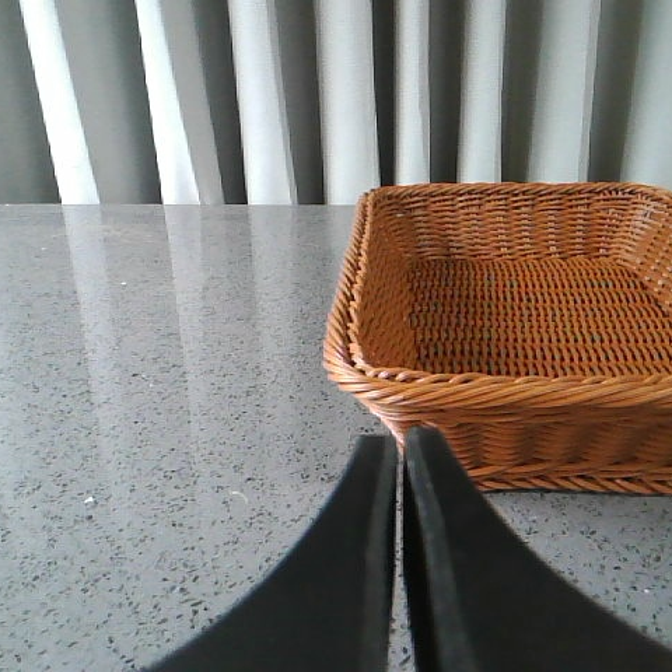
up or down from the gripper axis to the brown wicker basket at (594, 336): Down
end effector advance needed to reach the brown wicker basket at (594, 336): 0.30 m
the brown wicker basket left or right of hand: Right
